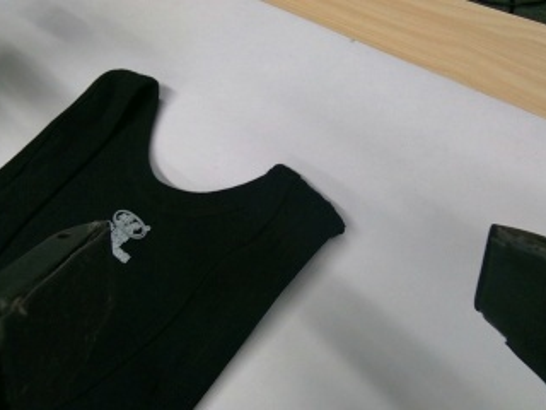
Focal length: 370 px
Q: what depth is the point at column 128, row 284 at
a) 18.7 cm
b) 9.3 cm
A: a
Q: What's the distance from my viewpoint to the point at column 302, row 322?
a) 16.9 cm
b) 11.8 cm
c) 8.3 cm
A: a
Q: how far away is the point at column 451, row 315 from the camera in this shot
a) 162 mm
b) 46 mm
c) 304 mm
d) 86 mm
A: a
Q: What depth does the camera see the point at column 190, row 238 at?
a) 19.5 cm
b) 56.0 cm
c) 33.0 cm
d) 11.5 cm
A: a
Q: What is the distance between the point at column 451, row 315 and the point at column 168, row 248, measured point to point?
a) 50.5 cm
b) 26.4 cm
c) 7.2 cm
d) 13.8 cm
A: d
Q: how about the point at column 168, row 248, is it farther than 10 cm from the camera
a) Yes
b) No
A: a
